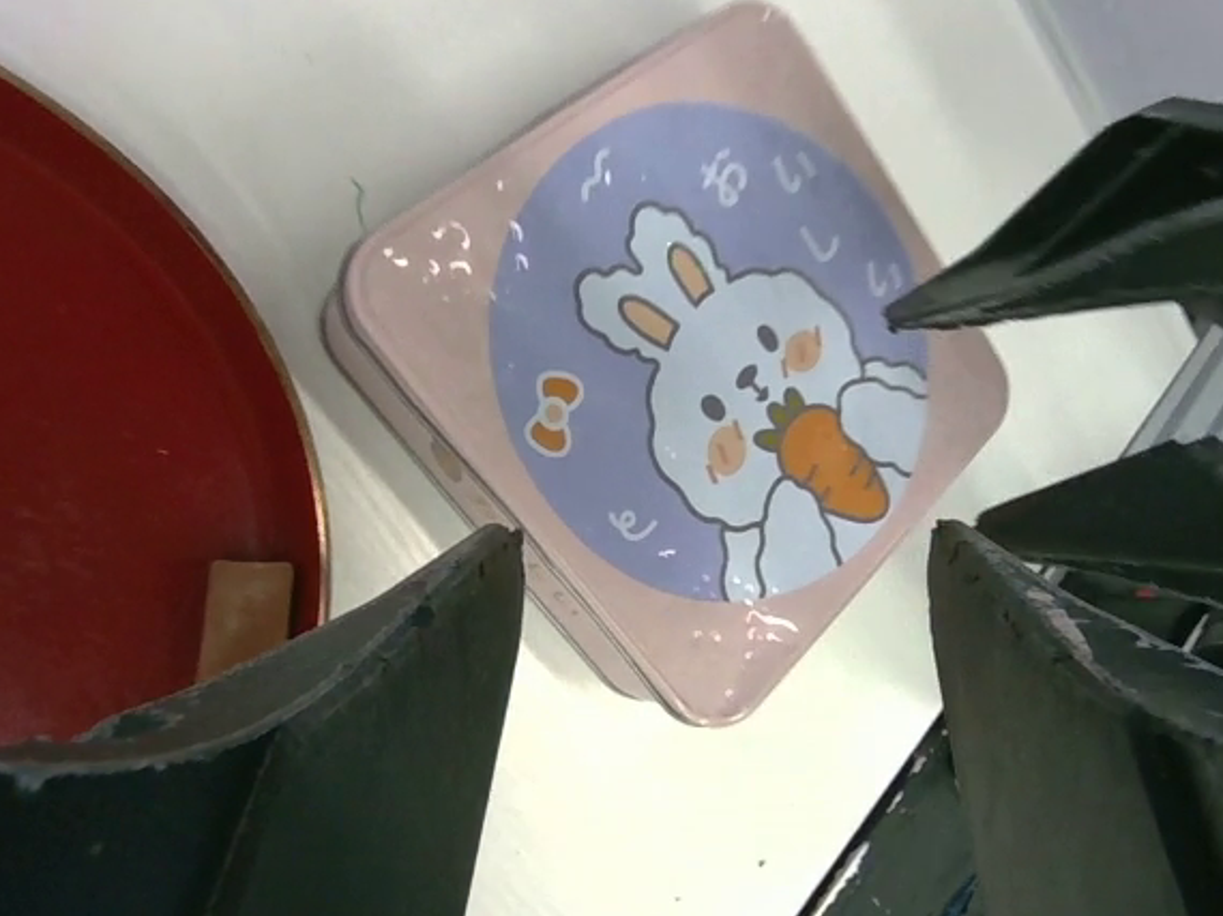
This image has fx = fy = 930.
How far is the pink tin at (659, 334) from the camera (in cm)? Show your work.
Real size ≈ 18.1 cm
Edge pixels: (526, 134), (842, 607)
Size in pixels = √((842 - 526)² + (607 - 134)²) = 569 px
Depth = focal length · real size / size in pixels = 930 · 18.1 / 569 = 29.6 cm
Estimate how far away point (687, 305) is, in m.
0.297
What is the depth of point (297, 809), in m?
0.071
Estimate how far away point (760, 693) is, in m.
0.295
